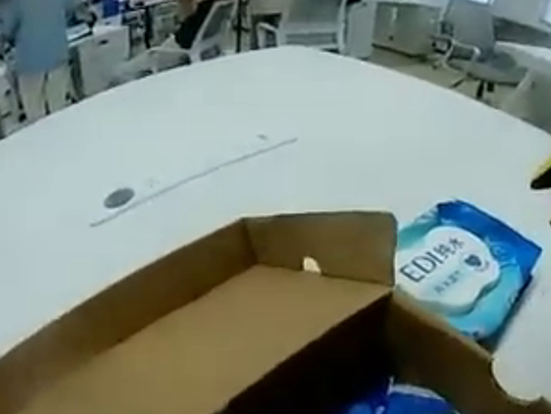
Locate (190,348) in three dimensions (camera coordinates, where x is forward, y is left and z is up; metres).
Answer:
(0.205, 0.050, -0.075)

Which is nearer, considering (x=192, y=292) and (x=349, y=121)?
(x=192, y=292)

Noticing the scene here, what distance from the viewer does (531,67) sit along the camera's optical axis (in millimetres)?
1687

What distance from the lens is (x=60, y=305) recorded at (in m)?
0.317

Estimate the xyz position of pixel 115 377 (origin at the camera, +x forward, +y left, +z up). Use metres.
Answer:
(0.204, 0.101, -0.092)

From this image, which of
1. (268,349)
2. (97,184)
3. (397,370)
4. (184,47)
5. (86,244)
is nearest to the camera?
(268,349)

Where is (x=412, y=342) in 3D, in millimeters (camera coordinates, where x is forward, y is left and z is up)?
(177, -67, -67)

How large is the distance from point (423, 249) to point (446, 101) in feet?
1.772

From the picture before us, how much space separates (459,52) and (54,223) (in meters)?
2.874

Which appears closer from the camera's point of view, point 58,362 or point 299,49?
point 58,362

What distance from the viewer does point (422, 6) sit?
3.915 m

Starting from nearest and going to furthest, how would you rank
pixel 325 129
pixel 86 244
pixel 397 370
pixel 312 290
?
pixel 397 370 → pixel 312 290 → pixel 86 244 → pixel 325 129

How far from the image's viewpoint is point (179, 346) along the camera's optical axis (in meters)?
0.214

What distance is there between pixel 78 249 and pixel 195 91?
479 millimetres

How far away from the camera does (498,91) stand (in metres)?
2.508

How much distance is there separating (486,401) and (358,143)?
42.4 centimetres

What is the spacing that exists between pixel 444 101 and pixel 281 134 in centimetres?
36.9

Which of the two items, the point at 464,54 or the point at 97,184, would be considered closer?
the point at 97,184

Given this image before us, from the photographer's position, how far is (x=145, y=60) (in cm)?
237.5

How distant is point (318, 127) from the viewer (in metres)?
0.582

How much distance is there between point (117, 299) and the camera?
260 mm

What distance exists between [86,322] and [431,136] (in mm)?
516

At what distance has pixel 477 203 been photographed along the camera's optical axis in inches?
15.89
